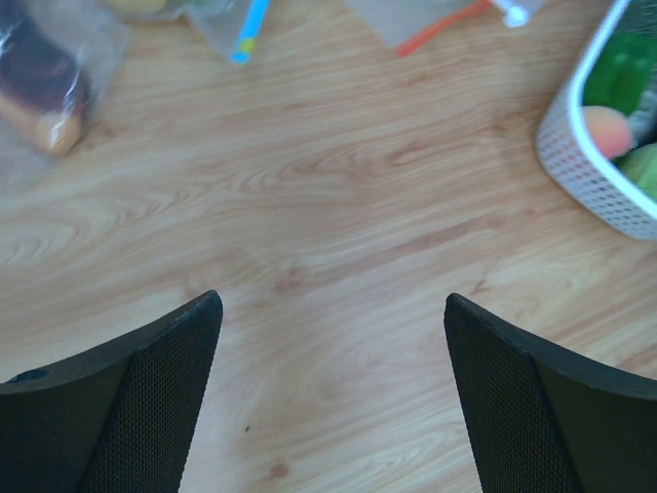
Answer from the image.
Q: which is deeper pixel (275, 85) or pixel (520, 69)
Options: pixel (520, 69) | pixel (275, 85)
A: pixel (520, 69)
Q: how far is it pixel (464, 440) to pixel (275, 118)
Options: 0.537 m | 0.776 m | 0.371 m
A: 0.371 m
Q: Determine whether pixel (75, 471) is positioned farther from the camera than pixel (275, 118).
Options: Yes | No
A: No
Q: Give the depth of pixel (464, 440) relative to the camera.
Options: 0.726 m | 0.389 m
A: 0.389 m
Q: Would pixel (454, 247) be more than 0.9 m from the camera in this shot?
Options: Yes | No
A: No
